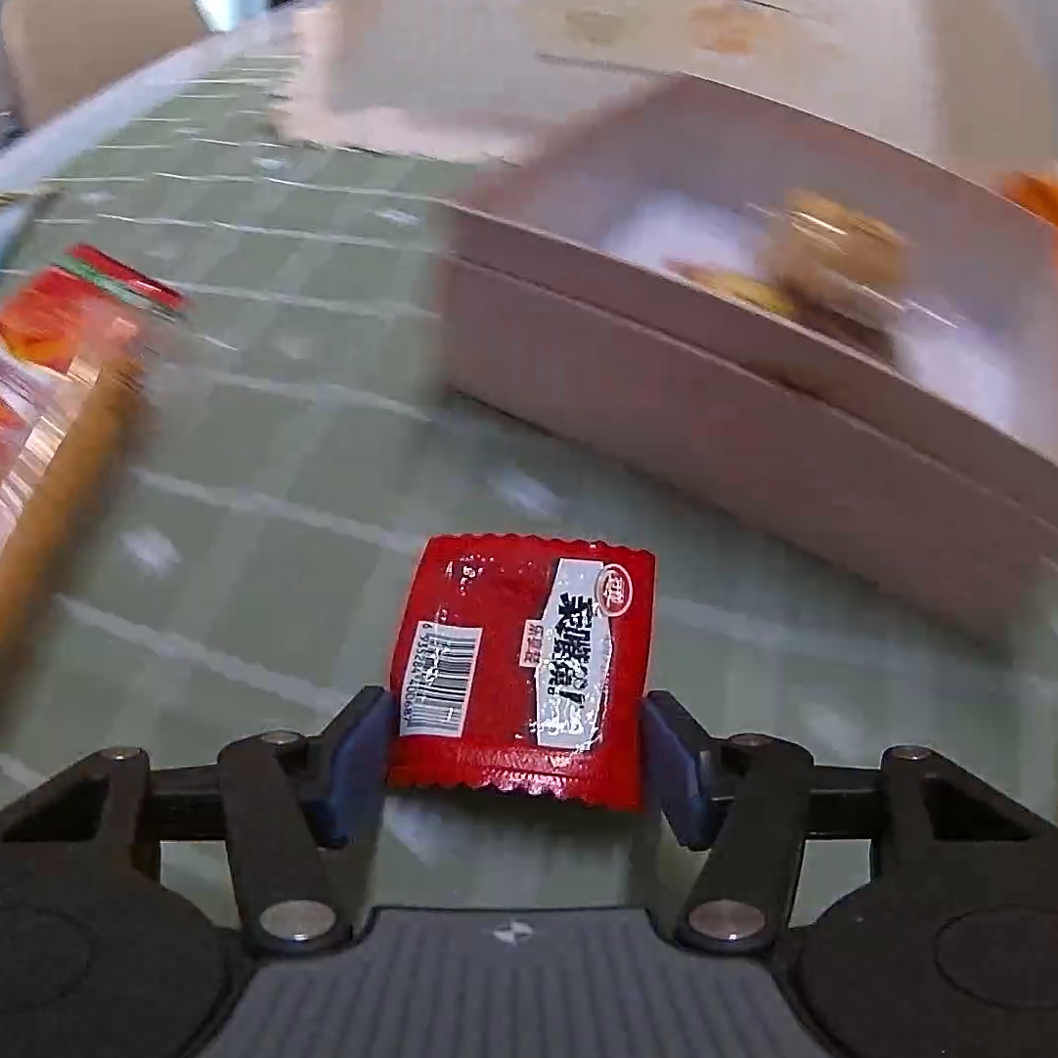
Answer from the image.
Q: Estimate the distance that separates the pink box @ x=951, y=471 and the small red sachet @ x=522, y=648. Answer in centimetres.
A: 11.7 centimetres.
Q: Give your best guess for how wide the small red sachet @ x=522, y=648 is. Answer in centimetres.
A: 4.9 centimetres.
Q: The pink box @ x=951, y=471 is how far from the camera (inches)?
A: 6.3 inches.
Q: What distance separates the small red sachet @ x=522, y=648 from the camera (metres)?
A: 0.140 metres.
